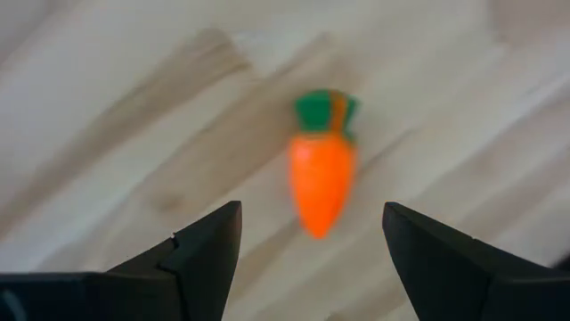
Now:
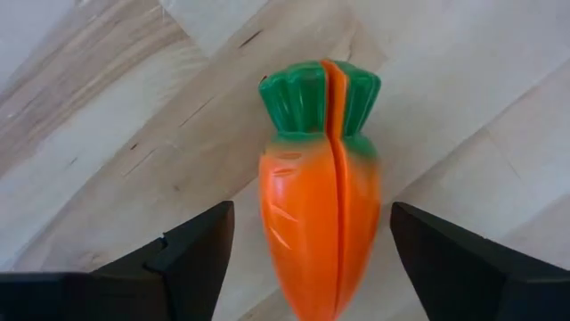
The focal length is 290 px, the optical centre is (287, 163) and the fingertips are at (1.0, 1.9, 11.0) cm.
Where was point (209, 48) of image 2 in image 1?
[262, 74]
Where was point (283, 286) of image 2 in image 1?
[301, 214]
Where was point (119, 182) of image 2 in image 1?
[197, 151]
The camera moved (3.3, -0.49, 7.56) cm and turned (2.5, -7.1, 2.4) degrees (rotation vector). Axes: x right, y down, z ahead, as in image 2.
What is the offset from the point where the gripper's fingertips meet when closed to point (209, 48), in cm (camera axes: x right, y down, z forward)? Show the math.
Match in image 1: (262, 74)
Lens distortion: small
Without the rotation = (262, 74) rotated by (-2.5, 7.1, -2.4) degrees = (295, 88)
Parallax in x = 295 − 209 = 86 px
Pixels from centre = 295 − 287 = 8 px
Depth = (focal length × move right − pixels from centre × move ahead) ÷ parallax = (290 × 3.3 − 8 × 7.56) ÷ 86 = (957 − 60.48) ÷ 86 = 896.52 ÷ 86 = 10.4 cm
Right of the camera = (x − centre x) × depth ÷ focal length = (209 − 287) × 10.4 ÷ 290 = -2.8 cm
Down from the camera = (y − centre y) × depth ÷ focal length = (48 − 163) × 10.4 ÷ 290 = -4.1 cm
Offset = (right, down, depth) − fingertips = (-2.8, -4.1, 10.4) − (1.0, 1.9, 11.0) = (-3.8, -6.0, -0.6) cm
Is that point where the fingertips would close? no
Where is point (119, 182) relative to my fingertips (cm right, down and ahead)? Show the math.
Match in image 1: (197, 151)
Lens distortion: small
Without the rotation = (197, 151) rotated by (-2.5, 7.1, -2.4) degrees = (235, 167)
Parallax in x = 235 − 119 = 116 px
Pixels from centre = 235 − 287 = -52 px
Depth = (focal length × move right − pixels from centre × move ahead) ÷ parallax = (290 × 3.3 − (-52) × 7.56) ÷ 116 = (957 − (-393.12)) ÷ 116 = 1350.12 ÷ 116 = 11.6 cm
Right of the camera = (x − centre x) × depth ÷ focal length = (119 − 287) × 11.6 ÷ 290 = -6.7 cm
Down from the camera = (y − centre y) × depth ÷ focal length = (182 − 163) × 11.6 ÷ 290 = 0.8 cm
Offset = (right, down, depth) − fingertips = (-6.7, 0.8, 11.6) − (1.0, 1.9, 11.0) = (-7.7, -1.1, 0.6) cm
Is that point where the fingertips would close? no
